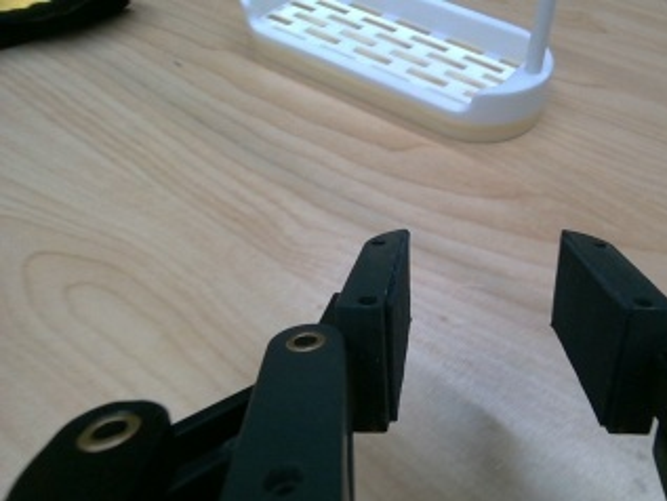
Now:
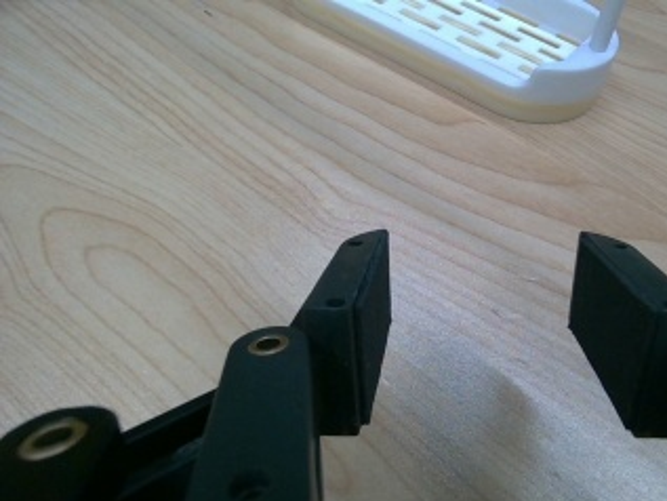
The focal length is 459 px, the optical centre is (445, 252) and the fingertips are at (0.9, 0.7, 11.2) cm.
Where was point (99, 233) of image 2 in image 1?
[77, 272]
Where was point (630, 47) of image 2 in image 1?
[571, 65]
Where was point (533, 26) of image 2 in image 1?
[478, 54]
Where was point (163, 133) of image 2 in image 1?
[136, 177]
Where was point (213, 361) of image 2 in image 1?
[184, 381]
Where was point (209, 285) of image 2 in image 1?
[179, 313]
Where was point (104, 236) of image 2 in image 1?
[82, 275]
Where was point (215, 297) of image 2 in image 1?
[185, 324]
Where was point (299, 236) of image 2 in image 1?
[262, 263]
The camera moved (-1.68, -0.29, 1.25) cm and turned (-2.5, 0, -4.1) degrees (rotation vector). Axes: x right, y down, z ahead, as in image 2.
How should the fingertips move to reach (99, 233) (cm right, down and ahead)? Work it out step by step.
Match in image 1: (77, 272)
Lens distortion: small
Without the rotation = (77, 272) rotated by (2.5, 0, 4.1) degrees = (77, 226)
Shift in x = 77 - 99 = -22 px
Pixels from centre = 77 - 445 = -368 px
Depth = (focal length * move right - pixels from centre * move ahead) / shift = (459 * (-1.68) - (-368) * 1.25) / (-22) = (-771.12 - (-460)) / (-22) = -311.12 / (-22) = 14.1 cm
Right of the camera ≈ -10.8 cm
Down from the camera ≈ -0.6 cm
Offset = (right, down, depth) - fingertips = (-10.8, -0.6, 14.1) - (0.9, 0.7, 11.2) = (-11.7, -1.3, 2.9) cm
Between the fingers? no
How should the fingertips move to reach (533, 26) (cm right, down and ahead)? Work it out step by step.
Match in image 1: (478, 54)
Lens distortion: small
Without the rotation = (478, 54) rotated by (2.5, 0, 4.1) degrees = (494, 33)
Shift in x = 494 - 533 = -39 px
Pixels from centre = 494 - 445 = 49 px
Depth = (focal length * move right - pixels from centre * move ahead) / shift = (459 * (-1.68) - 49 * 1.25) / (-39) = (-771.12 - 61.25) / (-39) = -832.37 / (-39) = 21.3 cm
Right of the camera = (x - centre x) * depth / focal length = (533 - 445) * 21.3 / 459 = 4.1 cm
Down from the camera = (y - centre y) * depth / focal length = (26 - 252) * 21.3 / 459 = -10.5 cm
Offset = (right, down, depth) - fingertips = (4.1, -10.5, 21.3) - (0.9, 0.7, 11.2) = (3.2, -11.2, 10.1) cm
Between the fingers? no
